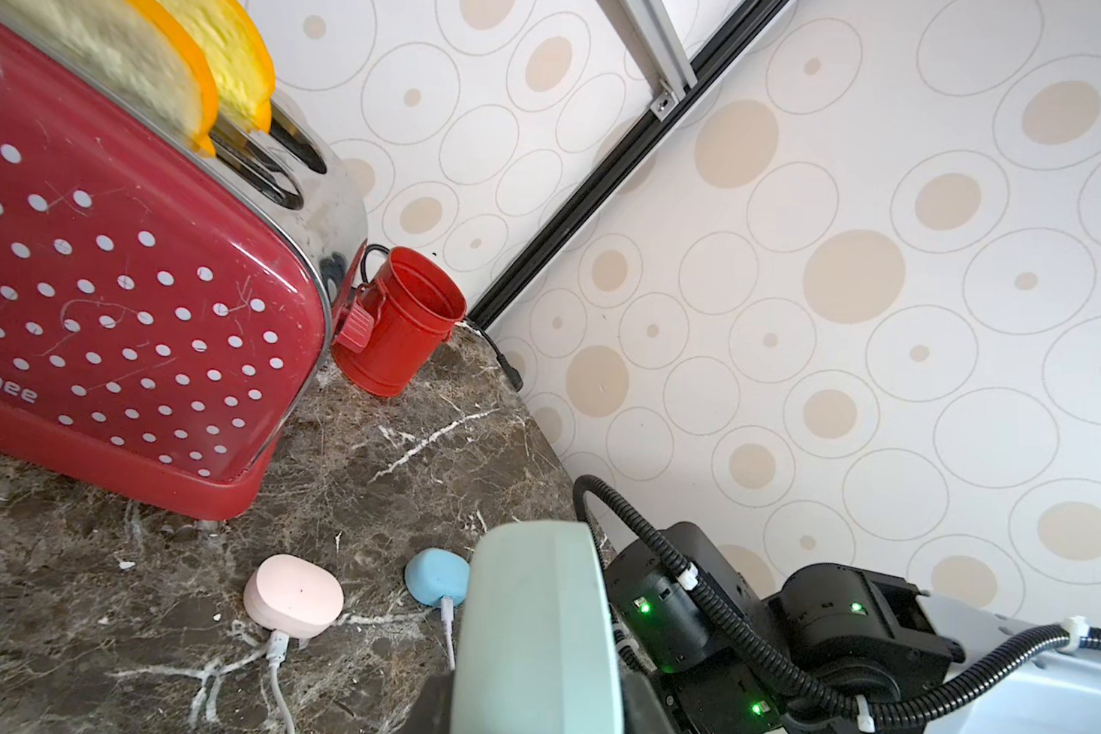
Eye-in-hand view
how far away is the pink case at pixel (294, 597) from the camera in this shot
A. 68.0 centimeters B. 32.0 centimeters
B.
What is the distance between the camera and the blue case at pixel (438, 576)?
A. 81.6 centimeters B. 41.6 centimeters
B.
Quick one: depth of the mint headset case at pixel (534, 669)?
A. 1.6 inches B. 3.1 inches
B.
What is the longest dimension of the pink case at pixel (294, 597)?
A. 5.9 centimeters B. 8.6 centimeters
A.
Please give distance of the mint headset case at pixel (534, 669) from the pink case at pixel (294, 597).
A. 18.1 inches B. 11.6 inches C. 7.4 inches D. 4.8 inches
B.
